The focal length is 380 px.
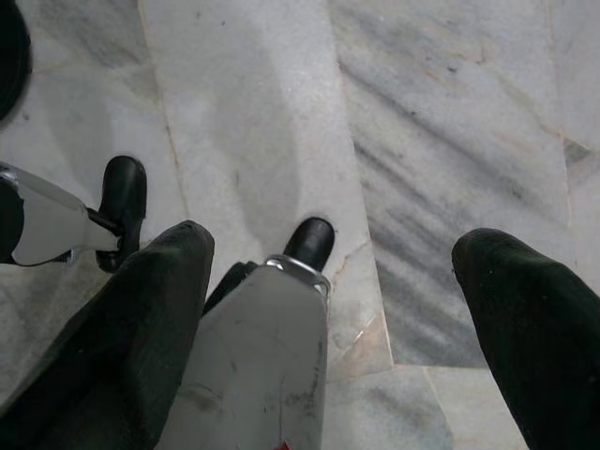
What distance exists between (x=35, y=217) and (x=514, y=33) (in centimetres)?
67.5

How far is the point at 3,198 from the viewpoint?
320 mm

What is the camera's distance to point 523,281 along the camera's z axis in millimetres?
72

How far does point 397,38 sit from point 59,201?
51.0 centimetres

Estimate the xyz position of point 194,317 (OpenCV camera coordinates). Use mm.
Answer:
(-25, 23, 89)

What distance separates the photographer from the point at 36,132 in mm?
611

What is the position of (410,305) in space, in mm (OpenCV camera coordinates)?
(181, 137, 615)

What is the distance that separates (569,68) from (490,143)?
0.16 m

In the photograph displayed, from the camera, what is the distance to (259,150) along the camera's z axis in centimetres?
59.9

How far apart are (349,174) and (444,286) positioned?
23.8 cm

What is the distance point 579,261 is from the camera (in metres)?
0.60

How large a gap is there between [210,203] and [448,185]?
38.1cm

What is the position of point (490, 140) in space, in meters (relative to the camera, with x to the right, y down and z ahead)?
(0.300, -0.126, 0.589)

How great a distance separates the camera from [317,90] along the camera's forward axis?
58.7 cm

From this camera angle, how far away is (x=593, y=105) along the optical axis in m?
0.58

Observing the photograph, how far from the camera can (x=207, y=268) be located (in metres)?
0.10

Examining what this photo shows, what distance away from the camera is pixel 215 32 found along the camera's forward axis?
1.908 feet

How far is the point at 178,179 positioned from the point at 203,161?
2.00 inches
